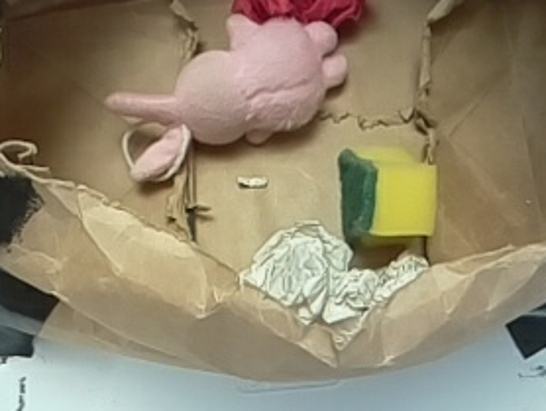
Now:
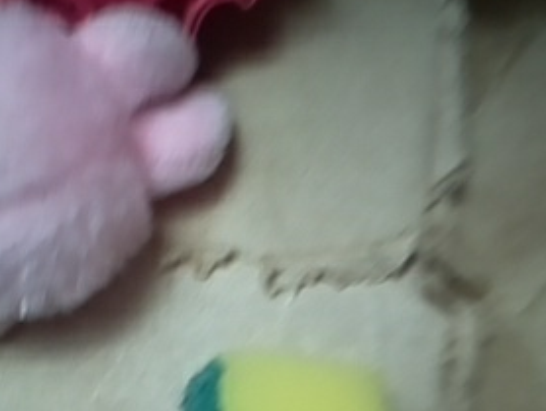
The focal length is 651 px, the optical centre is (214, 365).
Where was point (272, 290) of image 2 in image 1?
[362, 127]
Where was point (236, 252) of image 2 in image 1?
[348, 113]
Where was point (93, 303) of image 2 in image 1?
[295, 131]
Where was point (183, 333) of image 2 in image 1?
[330, 142]
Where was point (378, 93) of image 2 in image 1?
[396, 55]
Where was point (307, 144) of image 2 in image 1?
[371, 74]
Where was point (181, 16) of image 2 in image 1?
[331, 23]
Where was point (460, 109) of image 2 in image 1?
[428, 62]
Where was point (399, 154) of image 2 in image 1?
[405, 78]
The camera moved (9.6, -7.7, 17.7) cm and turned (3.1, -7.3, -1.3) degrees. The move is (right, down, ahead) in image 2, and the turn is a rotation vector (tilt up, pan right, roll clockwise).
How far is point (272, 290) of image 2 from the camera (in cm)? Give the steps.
Match in image 1: (362, 127)
Lens distortion: small
Without the rotation = (362, 127) rotated by (-3.1, 7.3, 1.3) degrees = (454, 162)
Shift in x = 454 - 272 = 182 px
Pixels from centre = 454 - 214 = 240 px
Depth = (focal length · move right - pixels from centre · move ahead) / shift = (651 · 9.6 - 240 · 17.7) / 182 = (6249.6 - 4248) / 182 = 2001.6 / 182 = 11.0 cm
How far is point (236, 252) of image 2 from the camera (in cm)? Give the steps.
Match in image 1: (348, 113)
Lens distortion: small
Without the rotation = (348, 113) rotated by (-3.1, 7.3, 1.3) degrees = (439, 149)
Shift in x = 439 - 236 = 203 px
Pixels from centre = 439 - 214 = 225 px
Depth = (focal length · move right - pixels from centre · move ahead) / shift = (651 · 9.6 - 225 · 17.7) / 203 = (6249.6 - 3982.5) / 203 = 2267.1 / 203 = 11.2 cm
